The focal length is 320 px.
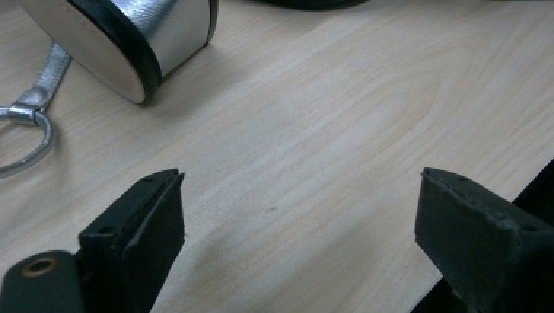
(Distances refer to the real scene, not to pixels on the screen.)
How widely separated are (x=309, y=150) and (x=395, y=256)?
5.9cm

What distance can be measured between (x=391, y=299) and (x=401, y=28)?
0.154 metres

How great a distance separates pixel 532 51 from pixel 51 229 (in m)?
0.268

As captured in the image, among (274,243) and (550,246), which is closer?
(550,246)

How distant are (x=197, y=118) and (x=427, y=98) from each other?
0.396ft

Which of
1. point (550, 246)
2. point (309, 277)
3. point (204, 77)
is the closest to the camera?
point (550, 246)

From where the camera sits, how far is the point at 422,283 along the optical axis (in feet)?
0.407

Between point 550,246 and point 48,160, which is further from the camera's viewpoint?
point 48,160

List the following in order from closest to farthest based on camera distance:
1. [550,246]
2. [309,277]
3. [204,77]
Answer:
[550,246] < [309,277] < [204,77]

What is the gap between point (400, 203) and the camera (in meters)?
0.141

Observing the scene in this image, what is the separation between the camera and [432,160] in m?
0.151

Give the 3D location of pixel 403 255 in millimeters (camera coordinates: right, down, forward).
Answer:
(52, 41, 130)

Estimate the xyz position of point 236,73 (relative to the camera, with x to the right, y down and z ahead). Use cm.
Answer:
(-2.2, -4.5, 17.4)

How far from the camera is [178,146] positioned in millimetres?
153

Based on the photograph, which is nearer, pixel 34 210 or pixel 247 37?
pixel 34 210

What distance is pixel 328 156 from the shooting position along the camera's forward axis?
150 mm

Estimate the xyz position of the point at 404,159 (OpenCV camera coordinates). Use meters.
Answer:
(0.061, 0.001, 0.150)

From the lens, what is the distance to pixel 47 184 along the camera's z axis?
5.58 inches

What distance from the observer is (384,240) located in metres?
0.132

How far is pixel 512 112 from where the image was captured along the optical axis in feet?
0.540

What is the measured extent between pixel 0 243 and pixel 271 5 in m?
0.188

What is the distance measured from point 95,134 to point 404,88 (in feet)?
0.528

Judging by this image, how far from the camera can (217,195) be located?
14.0cm
